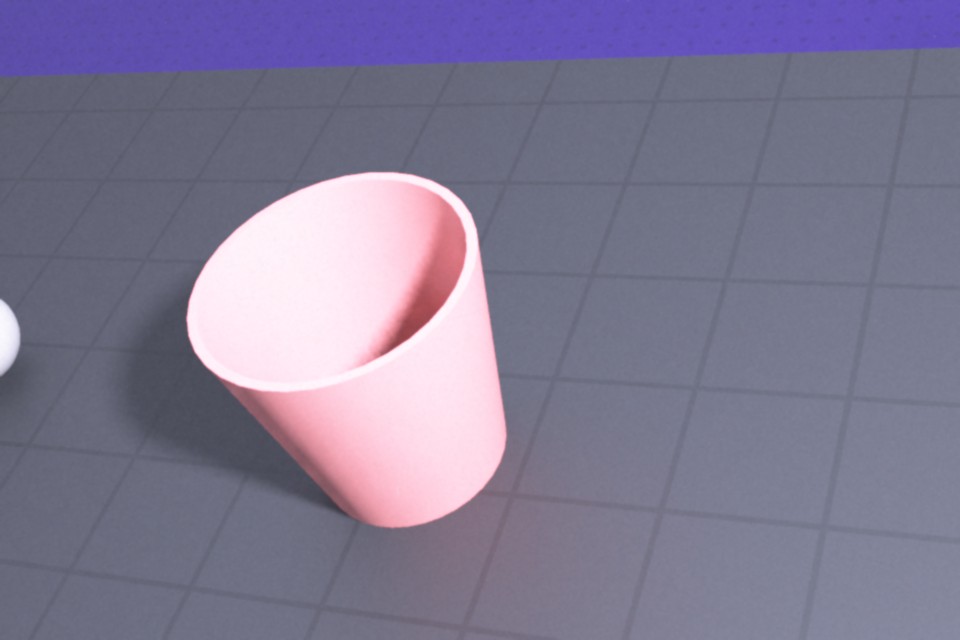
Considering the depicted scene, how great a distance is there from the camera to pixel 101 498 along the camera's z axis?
504 millimetres

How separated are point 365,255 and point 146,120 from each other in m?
0.243

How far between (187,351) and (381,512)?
0.134 metres

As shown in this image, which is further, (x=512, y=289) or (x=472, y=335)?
(x=512, y=289)

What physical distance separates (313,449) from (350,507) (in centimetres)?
4.1

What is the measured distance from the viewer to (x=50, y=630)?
468 mm

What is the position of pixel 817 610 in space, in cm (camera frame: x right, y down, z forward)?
(9.3, 8.0, 39.7)

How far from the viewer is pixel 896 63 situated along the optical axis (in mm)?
550

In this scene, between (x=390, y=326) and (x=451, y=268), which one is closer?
(x=451, y=268)

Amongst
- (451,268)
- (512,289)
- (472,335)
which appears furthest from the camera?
(512,289)

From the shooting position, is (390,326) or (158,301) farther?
(158,301)

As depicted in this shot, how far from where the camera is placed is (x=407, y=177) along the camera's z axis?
1.461ft

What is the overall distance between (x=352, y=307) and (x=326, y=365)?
0.071 ft

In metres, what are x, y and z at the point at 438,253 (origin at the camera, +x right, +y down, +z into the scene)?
(-0.013, -0.021, 0.455)

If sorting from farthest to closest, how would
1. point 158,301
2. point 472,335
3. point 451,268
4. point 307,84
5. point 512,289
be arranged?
point 307,84, point 158,301, point 512,289, point 451,268, point 472,335

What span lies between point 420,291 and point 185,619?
0.129 metres

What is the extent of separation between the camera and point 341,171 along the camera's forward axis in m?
0.599

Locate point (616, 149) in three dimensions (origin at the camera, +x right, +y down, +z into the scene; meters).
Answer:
(0.053, -0.066, 0.560)

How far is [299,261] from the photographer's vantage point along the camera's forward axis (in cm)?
46.4

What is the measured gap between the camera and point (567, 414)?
0.472m

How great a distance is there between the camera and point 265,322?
460 millimetres

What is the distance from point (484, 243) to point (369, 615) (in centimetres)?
16.2

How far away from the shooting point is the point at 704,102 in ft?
1.854
